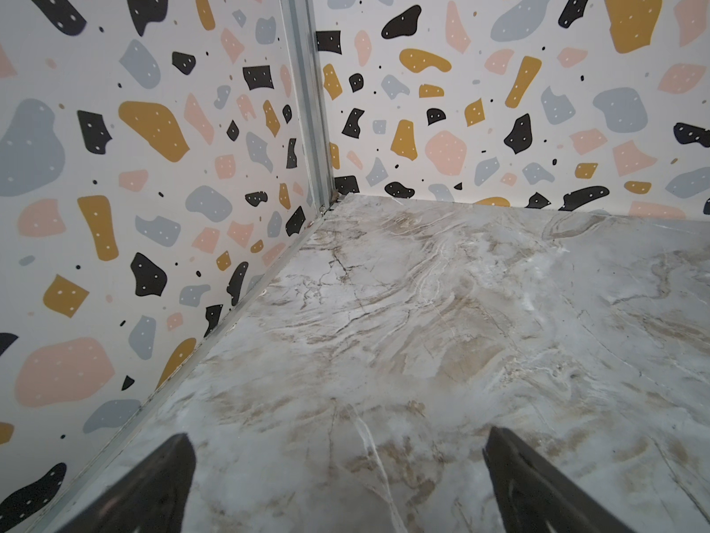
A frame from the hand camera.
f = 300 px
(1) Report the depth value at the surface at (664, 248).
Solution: approx. 325 millimetres
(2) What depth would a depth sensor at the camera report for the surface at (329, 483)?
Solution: approx. 180 millimetres
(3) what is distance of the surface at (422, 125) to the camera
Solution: approx. 442 millimetres
